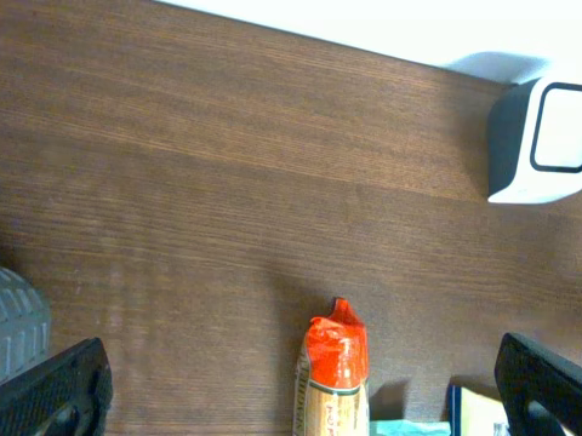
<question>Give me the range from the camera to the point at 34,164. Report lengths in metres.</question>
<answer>about 0.363 metres</answer>
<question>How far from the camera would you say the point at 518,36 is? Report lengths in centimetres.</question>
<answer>about 38.3 centimetres</answer>
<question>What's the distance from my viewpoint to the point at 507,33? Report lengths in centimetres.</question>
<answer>about 38.2 centimetres</answer>
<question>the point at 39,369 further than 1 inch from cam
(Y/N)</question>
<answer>Y</answer>
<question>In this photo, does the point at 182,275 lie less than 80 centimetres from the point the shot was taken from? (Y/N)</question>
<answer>Y</answer>
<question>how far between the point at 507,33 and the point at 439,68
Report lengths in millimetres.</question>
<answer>about 83 millimetres</answer>
